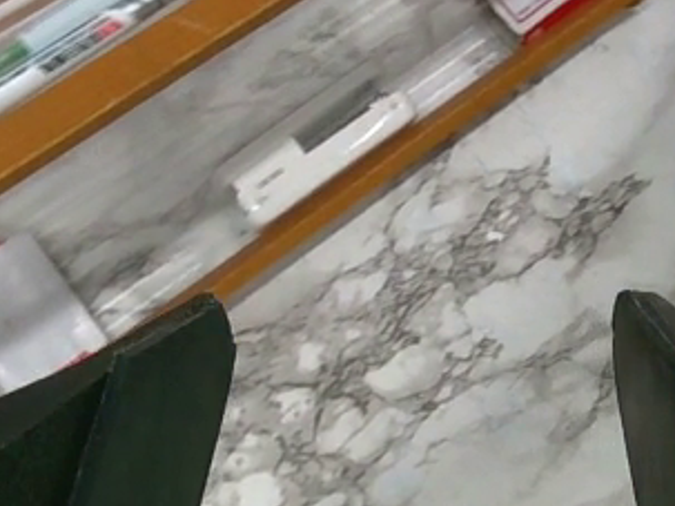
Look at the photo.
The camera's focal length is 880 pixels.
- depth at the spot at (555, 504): 41.8 cm
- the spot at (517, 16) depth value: 45.9 cm
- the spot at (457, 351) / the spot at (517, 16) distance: 18.2 cm
